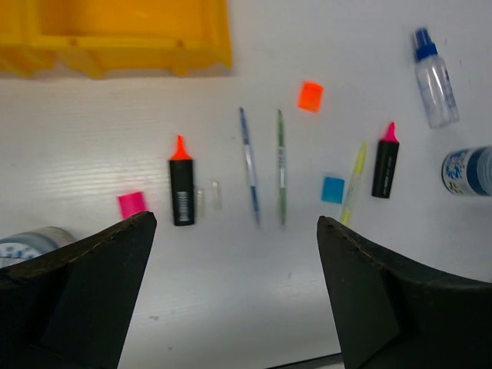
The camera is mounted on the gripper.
Q: dist the pink-capped marker at [385, 163] to the pink square at [131, 204]? Measure in centimeters. Just the number.
A: 30.8
Q: dist the blue square at [333, 189] to the pale stick at [353, 181]? Measure in centimeters. Just the number.
A: 3.1
Q: dist the orange square at [310, 96] to the orange-capped marker at [181, 188]? Measure in centimeters. Just the number.
A: 19.3
Q: When you look at this photo, can you tell me which of the two, the pink square at [131, 204] or the pale stick at [353, 181], is positioned farther away from the camera that took it?
A: pale stick
Q: The pink-capped marker at [385, 163] width? Measure in centimeters. Just the number.
A: 2.5
